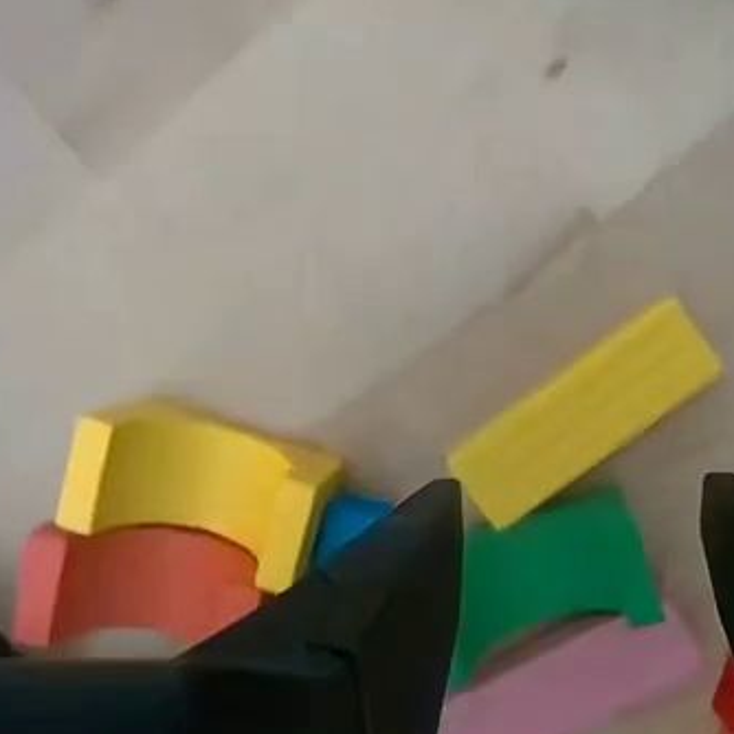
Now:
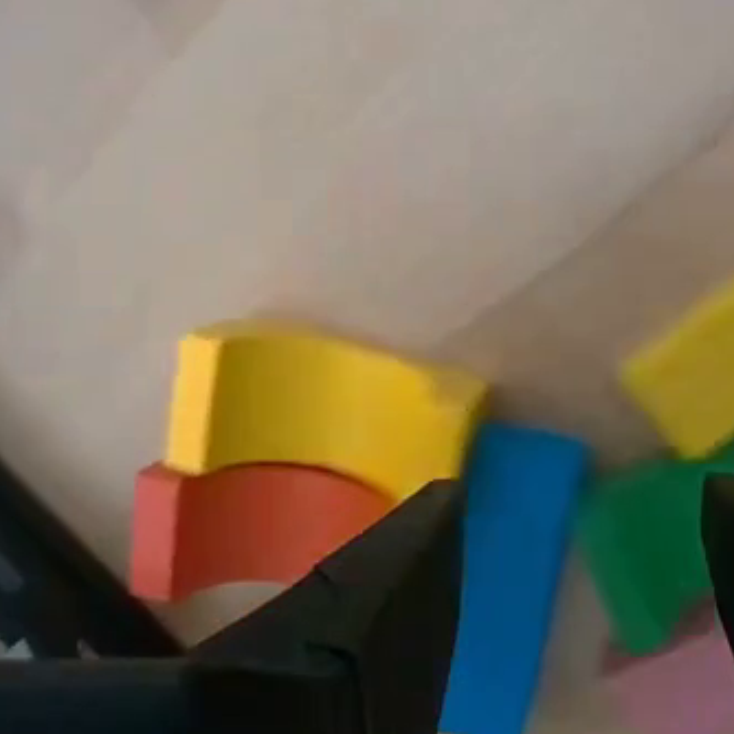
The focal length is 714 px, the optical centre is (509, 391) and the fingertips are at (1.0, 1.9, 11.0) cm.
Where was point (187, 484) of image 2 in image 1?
[73, 543]
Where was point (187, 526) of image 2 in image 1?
[70, 580]
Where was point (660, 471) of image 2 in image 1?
[481, 538]
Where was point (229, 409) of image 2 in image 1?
[117, 480]
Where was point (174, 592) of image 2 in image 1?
[51, 638]
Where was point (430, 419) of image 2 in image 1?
[292, 490]
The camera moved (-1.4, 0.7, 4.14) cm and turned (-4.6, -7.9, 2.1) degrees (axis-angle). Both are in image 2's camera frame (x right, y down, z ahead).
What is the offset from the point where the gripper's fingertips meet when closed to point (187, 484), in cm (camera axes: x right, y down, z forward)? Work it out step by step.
In image 1: (73, 543)
Lens distortion: small, but the point shifts too little to triangulate reliably
Depth ≈ 14.8 cm
Right of the camera = (x − centre x) × depth ÷ focal length = (187 − 509) × 14.8 ÷ 714 = -6.7 cm
Down from the camera = (y − centre y) × depth ÷ focal length = (484 − 391) × 14.8 ÷ 714 = 1.9 cm
Offset = (right, down, depth) − fingertips = (-6.7, 1.9, 14.8) − (1.0, 1.9, 11.0) = (-7.7, 0.0, 3.8) cm
Between the fingers? no
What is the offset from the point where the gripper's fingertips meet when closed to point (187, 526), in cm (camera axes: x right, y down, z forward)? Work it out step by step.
In image 1: (70, 580)
Lens distortion: small, but the point shifts too little to triangulate reliably
Depth ≈ 15.0 cm
Right of the camera = (x − centre x) × depth ÷ focal length = (187 − 509) × 15.0 ÷ 714 = -6.8 cm
Down from the camera = (y − centre y) × depth ÷ focal length = (526 − 391) × 15.0 ÷ 714 = 2.8 cm
Offset = (right, down, depth) − fingertips = (-6.8, 2.8, 15.0) − (1.0, 1.9, 11.0) = (-7.8, 0.9, 4.0) cm
Between the fingers? no
